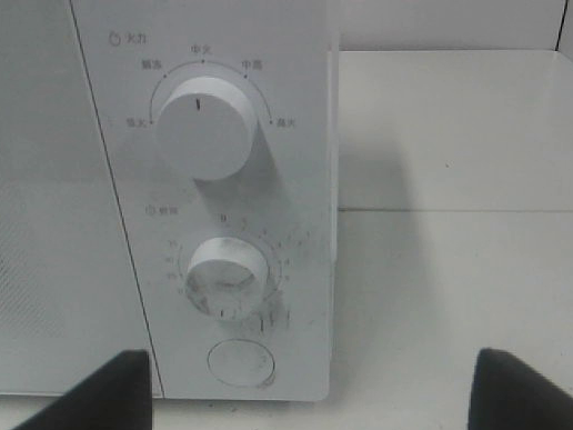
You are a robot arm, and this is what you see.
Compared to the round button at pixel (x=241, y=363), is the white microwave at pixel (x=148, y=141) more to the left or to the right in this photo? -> left
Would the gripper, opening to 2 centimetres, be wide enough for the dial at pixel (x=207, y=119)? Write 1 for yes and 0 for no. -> 0
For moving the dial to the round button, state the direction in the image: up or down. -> down
